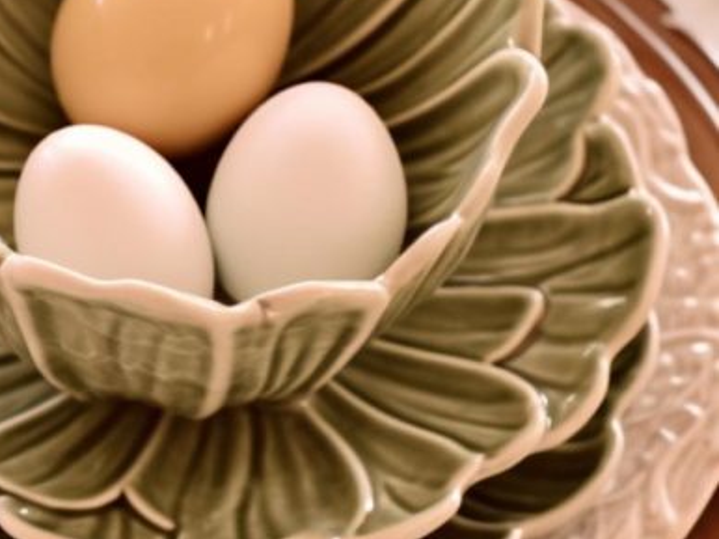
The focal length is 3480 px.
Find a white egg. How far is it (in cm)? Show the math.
Location: (306, 191)
Opposite edges: (231, 295), (371, 105)
Size in pixels = √((371 − 231)² + (295 − 105)²) = 236 px
True size ≈ 4.7 cm
Distance = focal length × true size / size in pixels = 3480 × 4.7 / 236 = 69.3 cm
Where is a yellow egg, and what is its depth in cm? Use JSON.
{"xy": [176, 27], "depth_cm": 72.9}
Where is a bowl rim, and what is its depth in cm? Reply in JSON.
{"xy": [149, 295], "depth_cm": 64.9}
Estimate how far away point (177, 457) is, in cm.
69.8
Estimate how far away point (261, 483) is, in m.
0.693
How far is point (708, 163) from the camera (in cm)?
77.9
